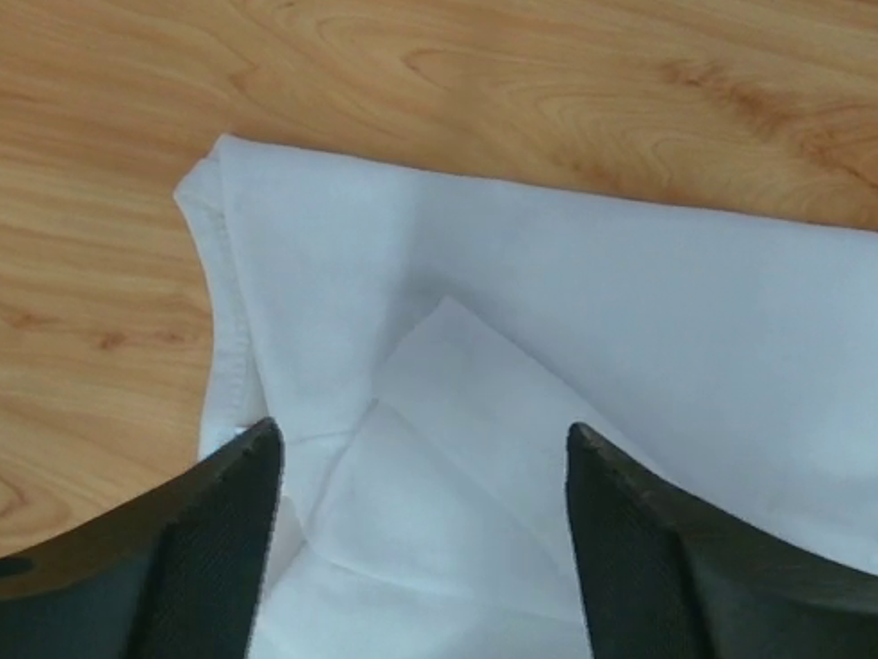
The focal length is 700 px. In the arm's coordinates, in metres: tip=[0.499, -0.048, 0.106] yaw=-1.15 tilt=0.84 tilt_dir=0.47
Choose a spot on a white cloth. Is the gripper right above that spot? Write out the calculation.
White cloth: at (792, 370)
Going straight down, the gripper lands at: (438, 404)
Offset right in the picture ≈ 0.117 m
Offset up in the picture ≈ 0.012 m
Picture right, in the arm's axes = (cos(yaw), sin(yaw)) = (cos(-1.15), sin(-1.15)) = (0.408, -0.913)
Picture up, in the arm's axes = (-sin(yaw), cos(yaw)) = (0.913, 0.408)
Move = offset right × picture right + offset up × picture up = 0.117 × (0.408, -0.913) + 0.012 × (0.913, 0.408) = (0.059, -0.102) m
Goal = tip + move = (0.499, -0.048) + (0.059, -0.102) = (0.558, -0.150) m
Distance to move = √(0.059² + (-0.102)²) = 0.118 m
Lined up (within 0.02 m)? 0.118 ≥ 0.02, so no
